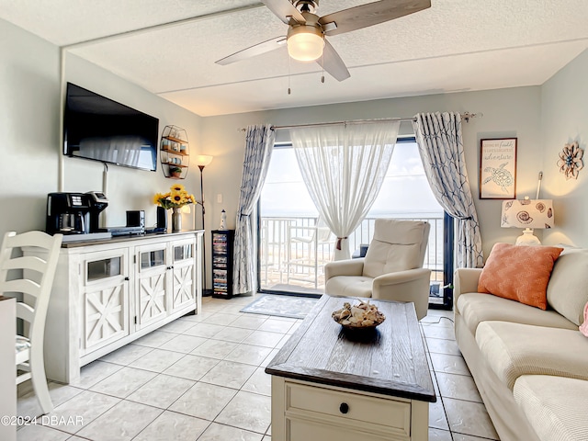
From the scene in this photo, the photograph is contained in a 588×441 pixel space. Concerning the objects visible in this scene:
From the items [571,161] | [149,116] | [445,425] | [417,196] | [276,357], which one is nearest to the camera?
[276,357]

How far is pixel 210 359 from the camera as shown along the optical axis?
92.9 inches

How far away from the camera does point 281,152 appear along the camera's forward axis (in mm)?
4609

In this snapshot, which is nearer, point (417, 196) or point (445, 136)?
point (445, 136)

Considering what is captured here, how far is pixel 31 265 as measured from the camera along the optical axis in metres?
1.76

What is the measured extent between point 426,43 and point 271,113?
208 cm

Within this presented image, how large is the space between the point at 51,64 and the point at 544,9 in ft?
11.5

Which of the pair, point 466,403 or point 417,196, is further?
point 417,196

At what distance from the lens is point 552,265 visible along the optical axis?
2.04 meters

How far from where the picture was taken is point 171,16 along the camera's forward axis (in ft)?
6.90

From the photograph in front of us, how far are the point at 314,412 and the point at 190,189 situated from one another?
11.3 ft

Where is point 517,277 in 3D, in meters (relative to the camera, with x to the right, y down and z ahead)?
(1.51, 0.38, 2.11)

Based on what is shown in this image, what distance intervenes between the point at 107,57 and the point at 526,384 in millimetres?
3486

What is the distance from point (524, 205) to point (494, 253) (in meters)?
0.80

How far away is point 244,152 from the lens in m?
4.07

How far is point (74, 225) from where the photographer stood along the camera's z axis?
2.32m

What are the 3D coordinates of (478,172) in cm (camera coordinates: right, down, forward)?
(200, -52, 340)

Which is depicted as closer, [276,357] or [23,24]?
[276,357]

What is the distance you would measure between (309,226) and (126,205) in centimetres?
259

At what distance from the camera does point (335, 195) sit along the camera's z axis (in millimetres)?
3775

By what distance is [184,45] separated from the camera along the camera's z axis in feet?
8.02

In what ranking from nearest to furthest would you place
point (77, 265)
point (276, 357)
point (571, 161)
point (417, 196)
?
point (276, 357)
point (77, 265)
point (571, 161)
point (417, 196)

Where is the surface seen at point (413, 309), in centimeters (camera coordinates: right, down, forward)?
(78, 58, 204)
